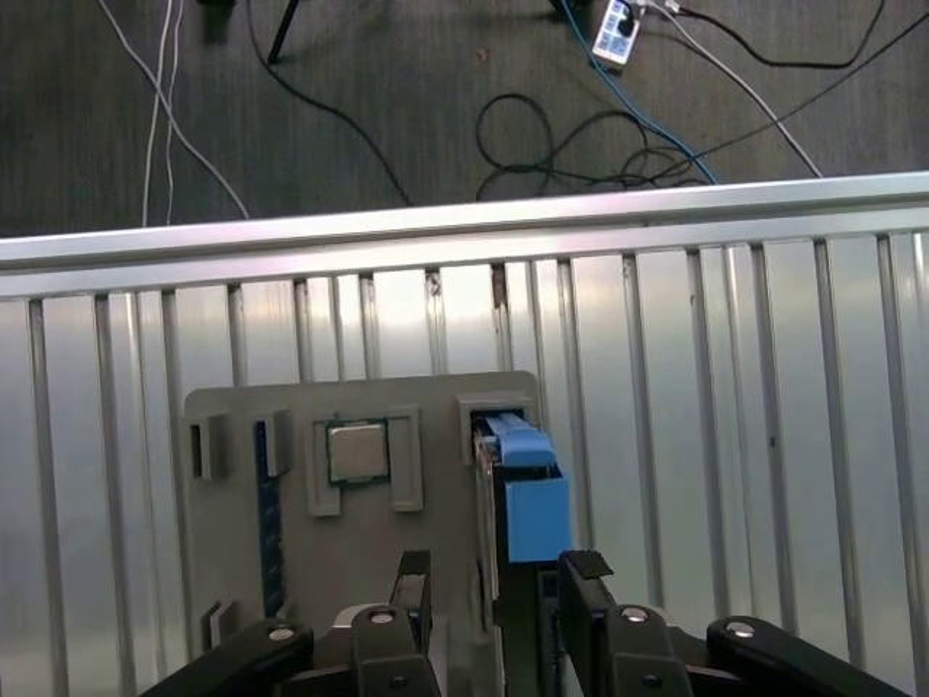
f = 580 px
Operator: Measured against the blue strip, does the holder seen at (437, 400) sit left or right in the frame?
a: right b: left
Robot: a: right
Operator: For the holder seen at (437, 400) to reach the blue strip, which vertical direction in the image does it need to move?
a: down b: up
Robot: a: down
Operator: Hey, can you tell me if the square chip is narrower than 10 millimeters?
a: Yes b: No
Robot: b: No
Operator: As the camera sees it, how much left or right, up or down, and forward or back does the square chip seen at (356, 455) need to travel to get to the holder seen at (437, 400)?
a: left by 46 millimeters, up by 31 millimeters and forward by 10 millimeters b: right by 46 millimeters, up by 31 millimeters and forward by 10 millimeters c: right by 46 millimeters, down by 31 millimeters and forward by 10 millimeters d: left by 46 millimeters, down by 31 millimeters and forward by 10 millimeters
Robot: b: right by 46 millimeters, up by 31 millimeters and forward by 10 millimeters
